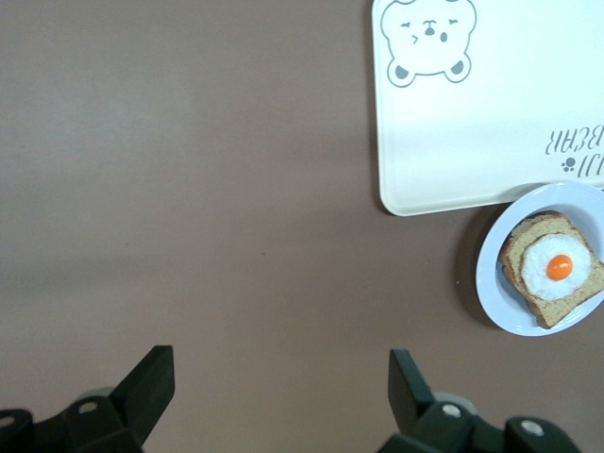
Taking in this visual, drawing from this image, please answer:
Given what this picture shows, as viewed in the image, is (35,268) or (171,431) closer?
(35,268)

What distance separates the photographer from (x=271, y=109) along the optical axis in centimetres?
41.8

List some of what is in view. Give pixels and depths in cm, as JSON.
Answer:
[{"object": "cream bear tray", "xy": [453, 132], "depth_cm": 45.4}, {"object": "pale plate", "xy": [491, 282], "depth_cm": 48.6}, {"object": "fried egg", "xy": [555, 268], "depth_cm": 47.4}]

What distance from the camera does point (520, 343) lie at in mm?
558

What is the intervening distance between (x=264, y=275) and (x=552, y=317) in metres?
0.396

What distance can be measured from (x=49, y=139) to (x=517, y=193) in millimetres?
574

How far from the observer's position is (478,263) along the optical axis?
0.471 m

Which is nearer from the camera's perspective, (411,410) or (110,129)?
(411,410)

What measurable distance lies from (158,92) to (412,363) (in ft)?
1.263

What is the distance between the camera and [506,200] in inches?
19.18

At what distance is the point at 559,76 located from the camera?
45.5 centimetres

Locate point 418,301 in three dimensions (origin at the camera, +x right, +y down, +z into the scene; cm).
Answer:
(15.9, 9.9, 51.2)

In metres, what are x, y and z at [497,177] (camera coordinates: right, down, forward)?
(0.254, -0.070, 0.479)

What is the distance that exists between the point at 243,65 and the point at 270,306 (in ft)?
0.964

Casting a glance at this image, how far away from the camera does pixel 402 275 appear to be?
19.61 inches

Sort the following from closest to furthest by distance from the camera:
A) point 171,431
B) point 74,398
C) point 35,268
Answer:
point 35,268 < point 74,398 < point 171,431

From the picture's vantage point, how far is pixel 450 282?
51.2cm

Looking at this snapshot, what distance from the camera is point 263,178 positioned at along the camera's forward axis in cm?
43.8
